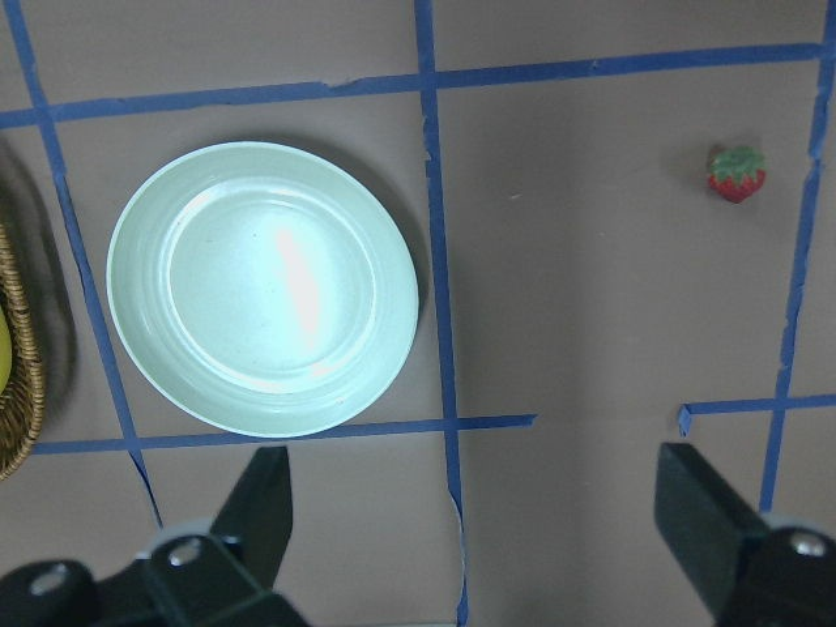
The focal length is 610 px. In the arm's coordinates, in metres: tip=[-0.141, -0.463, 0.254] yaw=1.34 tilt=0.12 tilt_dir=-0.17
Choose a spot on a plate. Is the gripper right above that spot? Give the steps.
Plate: pixel (263, 290)
Where the gripper would land: (450, 246)
Offset right in the picture ≈ -0.126 m
Offset up in the picture ≈ -0.025 m
Picture right, in the arm's axes = (cos(yaw), sin(yaw)) = (cos(1.34), sin(1.34)) = (0.229, 0.973)
Picture up, in the arm's axes = (-sin(yaw), cos(yaw)) = (-0.973, 0.229)
Move = offset right * picture right + offset up * picture up = -0.126 * (0.229, 0.973) + (-0.025) * (-0.973, 0.229) = (-0.005, -0.128) m
New position = tip + move = (-0.141, -0.463) + (-0.005, -0.128) = (-0.146, -0.591) m
Length of the move = sqrt((-0.005)^2 + (-0.128)^2) = 0.128 m
Lined up (within 0.02 m)? 0.128 >= 0.02, so no
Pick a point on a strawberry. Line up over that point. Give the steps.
Strawberry: pixel (736, 169)
Where the gripper would land: (450, 246)
Offset right in the picture ≈ 0.166 m
Offset up in the picture ≈ 0.049 m
Picture right, in the arm's axes = (cos(yaw), sin(yaw)) = (cos(1.34), sin(1.34)) = (0.229, 0.973)
Picture up, in the arm's axes = (-sin(yaw), cos(yaw)) = (-0.973, 0.229)
Move = offset right * picture right + offset up * picture up = 0.166 * (0.229, 0.973) + 0.049 * (-0.973, 0.229) = (-0.010, 0.173) m
New position = tip + move = (-0.141, -0.463) + (-0.010, 0.173) = (-0.151, -0.290) m
Length of the move = sqrt((-0.010)^2 + 0.173^2) = 0.173 m
Lined up to begin with (within 0.02 m)? 0.173 >= 0.02, so no
